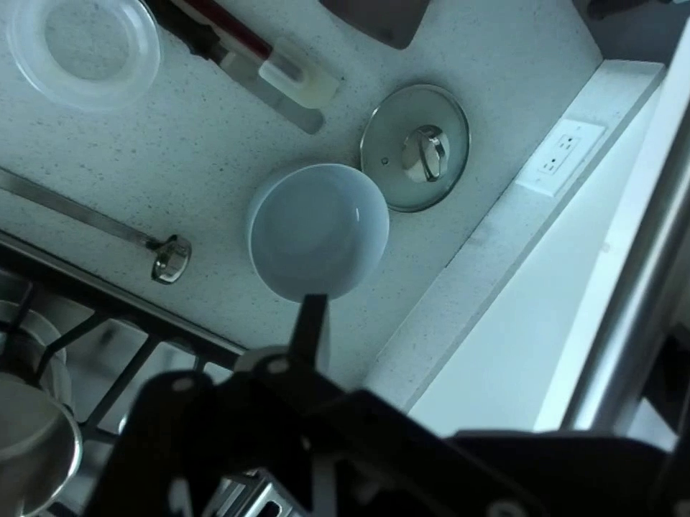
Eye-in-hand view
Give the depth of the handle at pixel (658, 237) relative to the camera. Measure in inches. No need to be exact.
5 inches
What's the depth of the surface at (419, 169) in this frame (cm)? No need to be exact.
70 centimeters
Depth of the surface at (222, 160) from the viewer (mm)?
609 millimeters
